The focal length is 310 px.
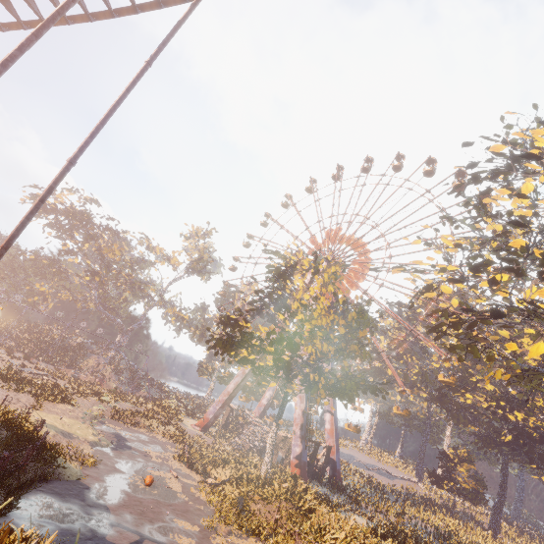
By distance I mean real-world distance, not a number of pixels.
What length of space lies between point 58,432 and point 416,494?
159ft

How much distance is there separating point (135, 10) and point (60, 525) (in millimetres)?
17767

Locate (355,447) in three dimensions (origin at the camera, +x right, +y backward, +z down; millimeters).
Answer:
(20457, -74641, 42731)

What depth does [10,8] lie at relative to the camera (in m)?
11.5

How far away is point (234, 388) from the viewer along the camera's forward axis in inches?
1568

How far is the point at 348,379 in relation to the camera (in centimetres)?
2080

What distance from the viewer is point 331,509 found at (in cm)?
2108

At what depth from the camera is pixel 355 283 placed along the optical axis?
41.7 meters

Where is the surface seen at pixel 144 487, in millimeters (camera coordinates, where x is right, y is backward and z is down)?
(-6593, -15972, 11235)

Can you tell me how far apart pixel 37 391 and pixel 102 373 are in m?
26.8

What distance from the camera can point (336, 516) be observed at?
18697 mm

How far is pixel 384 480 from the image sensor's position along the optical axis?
4858 centimetres

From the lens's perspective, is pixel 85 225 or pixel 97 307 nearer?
pixel 85 225

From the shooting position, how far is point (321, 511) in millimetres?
19048

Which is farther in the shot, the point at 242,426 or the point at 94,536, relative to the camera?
the point at 242,426

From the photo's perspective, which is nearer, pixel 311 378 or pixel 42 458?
pixel 42 458

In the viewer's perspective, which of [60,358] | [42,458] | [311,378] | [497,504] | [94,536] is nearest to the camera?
[94,536]

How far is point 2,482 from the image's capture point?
1055cm

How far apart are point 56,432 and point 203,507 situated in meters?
9.52

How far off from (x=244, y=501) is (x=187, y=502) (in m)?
3.95

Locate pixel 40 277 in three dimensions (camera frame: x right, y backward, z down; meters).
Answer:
(-53.93, -73.76, 1.45)

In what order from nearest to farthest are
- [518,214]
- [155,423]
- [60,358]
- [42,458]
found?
[42,458] < [518,214] < [155,423] < [60,358]

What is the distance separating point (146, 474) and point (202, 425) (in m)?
22.3
